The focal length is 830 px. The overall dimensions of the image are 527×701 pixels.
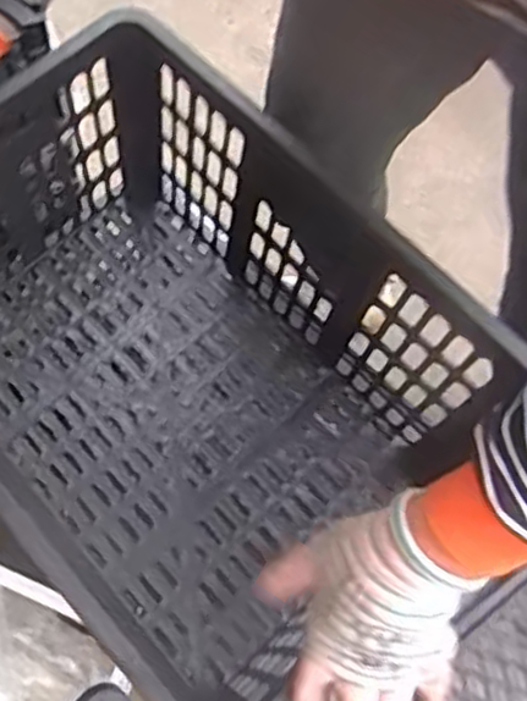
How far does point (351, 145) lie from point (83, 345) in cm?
35.2

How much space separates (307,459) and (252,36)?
88.4 cm

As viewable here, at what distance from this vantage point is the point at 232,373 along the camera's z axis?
88.0cm

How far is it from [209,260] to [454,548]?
0.542m

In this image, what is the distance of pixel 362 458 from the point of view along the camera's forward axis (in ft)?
2.913

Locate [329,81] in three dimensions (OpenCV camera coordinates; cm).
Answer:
(5.7, -23.3, 70.2)

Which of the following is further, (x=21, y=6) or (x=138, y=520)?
(x=138, y=520)

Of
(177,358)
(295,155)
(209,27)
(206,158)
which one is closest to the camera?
(295,155)

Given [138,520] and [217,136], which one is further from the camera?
[138,520]

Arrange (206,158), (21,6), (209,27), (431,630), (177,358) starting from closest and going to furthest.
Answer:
(21,6), (431,630), (206,158), (177,358), (209,27)

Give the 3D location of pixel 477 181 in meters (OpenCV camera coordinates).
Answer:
(0.346, -0.278, 1.361)

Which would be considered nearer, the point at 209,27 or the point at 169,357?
the point at 169,357

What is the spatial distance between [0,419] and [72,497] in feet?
0.364

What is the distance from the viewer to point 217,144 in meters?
0.745

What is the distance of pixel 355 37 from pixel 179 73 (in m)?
0.155

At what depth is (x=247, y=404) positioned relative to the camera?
872 mm

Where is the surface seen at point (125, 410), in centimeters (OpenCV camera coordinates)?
(-14.3, 6.1, 85.9)

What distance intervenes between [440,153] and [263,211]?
0.695 m

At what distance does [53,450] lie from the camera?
84.0cm

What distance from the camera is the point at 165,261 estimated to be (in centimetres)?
91.6

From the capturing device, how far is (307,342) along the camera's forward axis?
0.897 m

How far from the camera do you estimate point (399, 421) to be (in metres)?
0.858

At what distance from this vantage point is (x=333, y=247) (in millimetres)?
722
